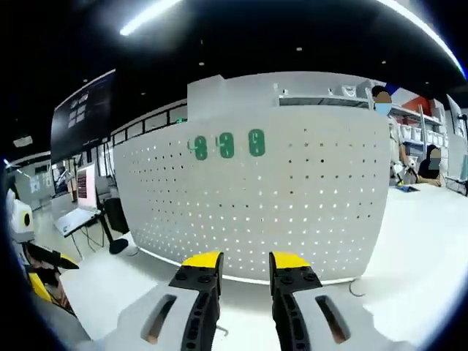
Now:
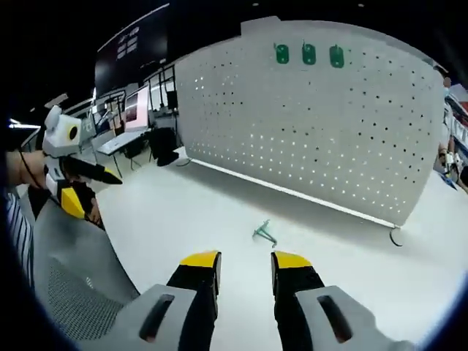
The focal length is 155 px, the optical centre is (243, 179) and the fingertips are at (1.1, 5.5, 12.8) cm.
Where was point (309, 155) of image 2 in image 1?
[255, 239]
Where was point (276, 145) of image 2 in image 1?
[219, 234]
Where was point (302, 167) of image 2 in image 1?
[250, 251]
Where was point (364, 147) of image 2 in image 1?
[313, 219]
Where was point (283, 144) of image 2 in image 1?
[226, 232]
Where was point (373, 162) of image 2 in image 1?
[325, 228]
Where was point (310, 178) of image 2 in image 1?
[261, 260]
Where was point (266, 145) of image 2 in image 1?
[209, 233]
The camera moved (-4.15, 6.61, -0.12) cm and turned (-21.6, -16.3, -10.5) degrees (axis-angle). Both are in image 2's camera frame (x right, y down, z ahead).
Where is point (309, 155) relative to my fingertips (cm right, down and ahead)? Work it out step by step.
In image 1: (255, 239)
Lens distortion: too large to triangulate
Depth ≈ 29.5 cm
Right of the camera ≈ 13.7 cm
Down from the camera ≈ -5.0 cm
From the fingertips = (right, down, depth) - fingertips = (13.7, -5.0, 29.5) - (1.1, 5.5, 12.8) = (12.6, -10.5, 16.7) cm
Would closing now pinch that exact spot? no
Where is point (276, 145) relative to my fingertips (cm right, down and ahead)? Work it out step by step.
In image 1: (219, 234)
Lens distortion: too large to triangulate
Depth ≈ 33.0 cm
Right of the camera ≈ 7.4 cm
Down from the camera ≈ -7.5 cm
From the fingertips = (right, down, depth) - fingertips = (7.4, -7.5, 33.0) - (1.1, 5.5, 12.8) = (6.3, -13.0, 20.2) cm
Would closing now pinch that exact spot? no
